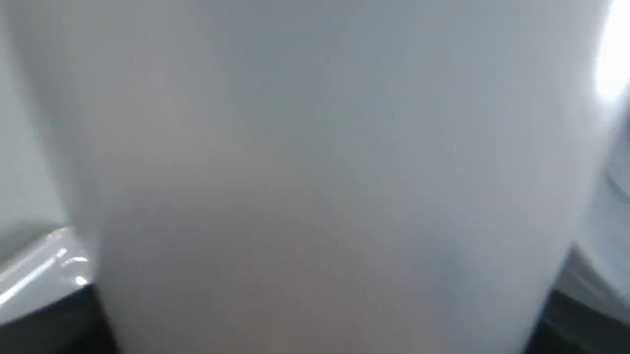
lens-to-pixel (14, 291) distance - 24.1 cm
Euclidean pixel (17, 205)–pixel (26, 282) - 5.0 cm
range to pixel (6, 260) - 24.6 cm
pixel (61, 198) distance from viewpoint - 28.2 cm
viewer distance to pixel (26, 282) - 24.7 cm
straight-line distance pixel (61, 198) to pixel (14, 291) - 6.3 cm
